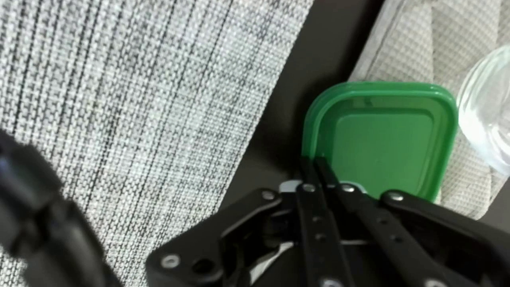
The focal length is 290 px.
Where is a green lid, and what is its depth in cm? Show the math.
Pixel: (382, 139)
Edges: (303, 133), (453, 144)
Size in the image = √((453 - 303)² + (144 - 133)²) = 150 px
Actual size ≈ 8.7 cm
Depth = focal length × actual size / size in the image = 290 × 8.7 / 150 = 16.8 cm
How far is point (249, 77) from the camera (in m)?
0.14
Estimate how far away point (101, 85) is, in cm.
12.1
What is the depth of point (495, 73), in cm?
18.3
